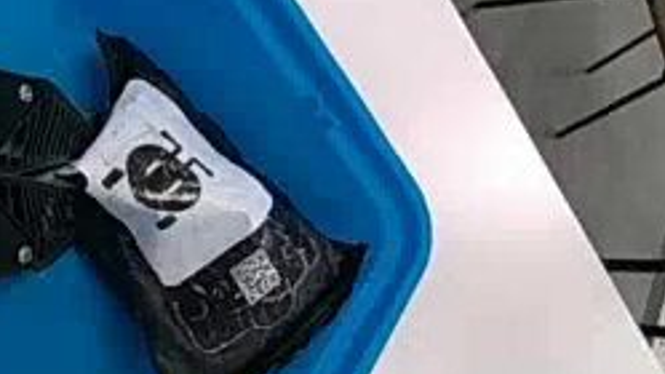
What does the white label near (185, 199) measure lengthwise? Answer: ~5.6 centimetres
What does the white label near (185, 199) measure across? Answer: ~3.9 centimetres
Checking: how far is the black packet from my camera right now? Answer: ~19.2 centimetres
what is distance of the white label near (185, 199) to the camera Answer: ~18.9 centimetres
